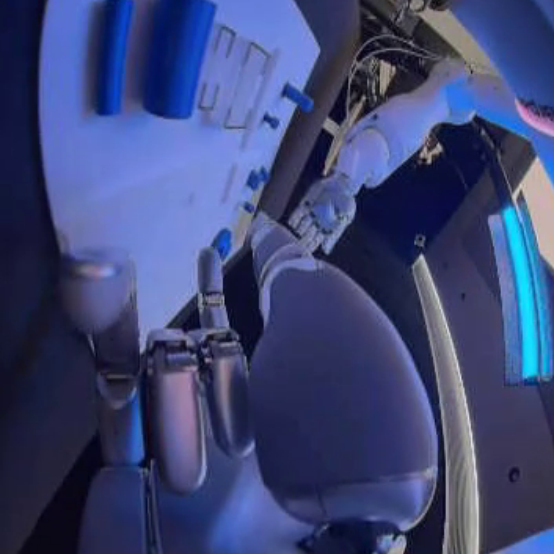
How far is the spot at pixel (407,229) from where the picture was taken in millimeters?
2458
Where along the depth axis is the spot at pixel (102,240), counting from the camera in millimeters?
123
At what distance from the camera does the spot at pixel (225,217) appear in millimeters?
336
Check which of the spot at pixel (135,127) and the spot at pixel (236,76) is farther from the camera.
spot at pixel (236,76)
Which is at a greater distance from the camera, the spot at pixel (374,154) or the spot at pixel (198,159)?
spot at pixel (374,154)
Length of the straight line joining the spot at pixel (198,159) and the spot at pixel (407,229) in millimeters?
2901
